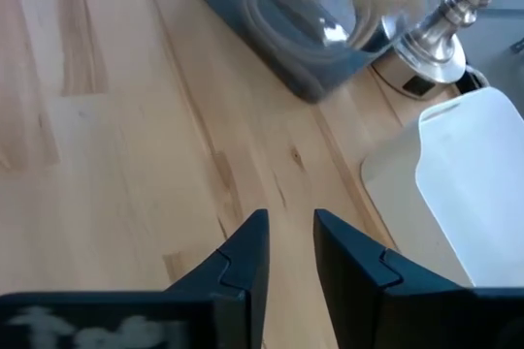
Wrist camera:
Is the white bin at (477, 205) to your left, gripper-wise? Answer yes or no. No
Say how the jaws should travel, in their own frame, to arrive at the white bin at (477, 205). Right: 8.2 in; down: 3.6 in; forward: 7.9 in
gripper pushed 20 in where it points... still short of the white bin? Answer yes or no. No
